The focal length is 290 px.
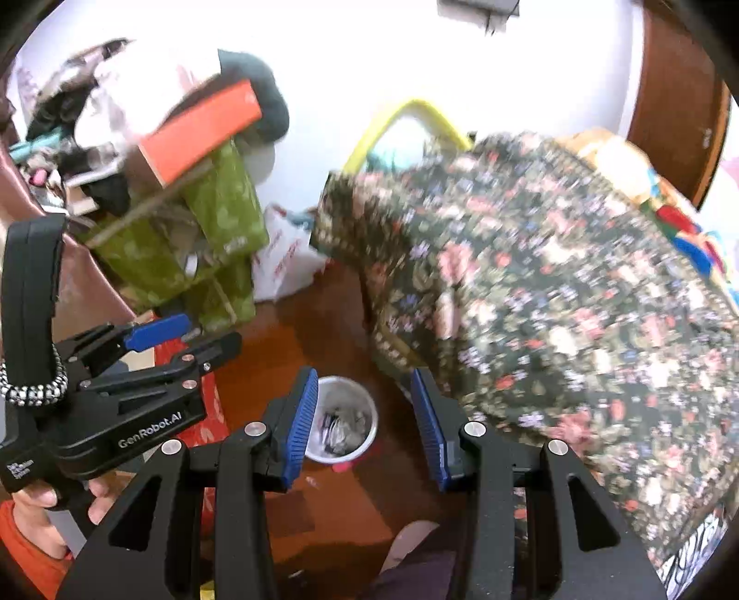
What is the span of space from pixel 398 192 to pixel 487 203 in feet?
0.52

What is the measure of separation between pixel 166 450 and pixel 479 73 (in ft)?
4.80

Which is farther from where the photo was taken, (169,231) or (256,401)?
(256,401)

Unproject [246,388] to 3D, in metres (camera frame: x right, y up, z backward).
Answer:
(-0.343, -0.250, -0.779)

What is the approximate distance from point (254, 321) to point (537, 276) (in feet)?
2.77

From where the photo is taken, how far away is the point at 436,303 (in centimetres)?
35.9

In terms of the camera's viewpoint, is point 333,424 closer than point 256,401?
Yes

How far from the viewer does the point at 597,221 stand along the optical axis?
16.24 inches

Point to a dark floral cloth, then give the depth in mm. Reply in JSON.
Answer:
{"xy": [554, 295], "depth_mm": 333}

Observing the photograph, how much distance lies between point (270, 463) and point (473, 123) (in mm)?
1473

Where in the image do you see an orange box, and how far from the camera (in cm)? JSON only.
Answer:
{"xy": [202, 129], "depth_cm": 36.9}

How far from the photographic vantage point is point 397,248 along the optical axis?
1.345 ft

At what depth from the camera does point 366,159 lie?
921mm

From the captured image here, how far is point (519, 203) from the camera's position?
438 millimetres

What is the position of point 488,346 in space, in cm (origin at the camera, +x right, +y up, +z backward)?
(15.3, -4.9, -31.4)

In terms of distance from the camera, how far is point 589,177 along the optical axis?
0.45 metres

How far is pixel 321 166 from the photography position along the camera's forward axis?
3.323 feet

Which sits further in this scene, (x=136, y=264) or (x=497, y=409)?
(x=136, y=264)

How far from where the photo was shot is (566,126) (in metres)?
1.24
